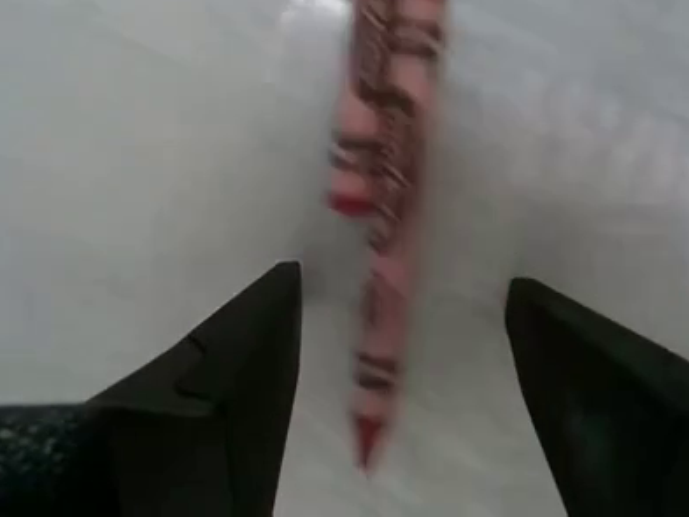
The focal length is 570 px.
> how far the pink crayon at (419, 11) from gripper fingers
Around 2.1 in.
